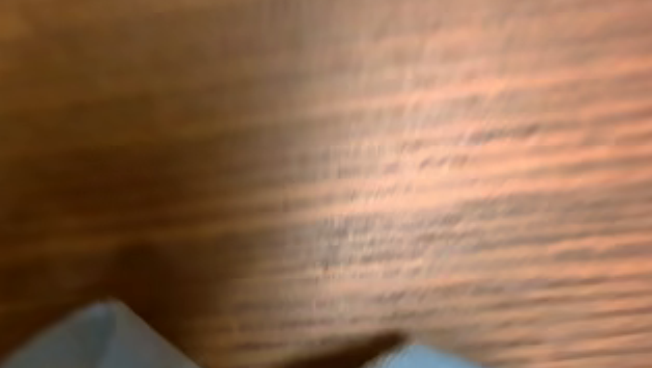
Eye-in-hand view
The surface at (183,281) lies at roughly 12.4 cm from the camera.
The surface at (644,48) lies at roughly 13.3 cm from the camera.
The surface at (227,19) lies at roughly 12.5 cm from the camera.
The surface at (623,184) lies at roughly 13.3 cm from the camera.
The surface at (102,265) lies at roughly 12.2 cm from the camera.
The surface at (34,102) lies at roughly 12.1 cm from the camera.
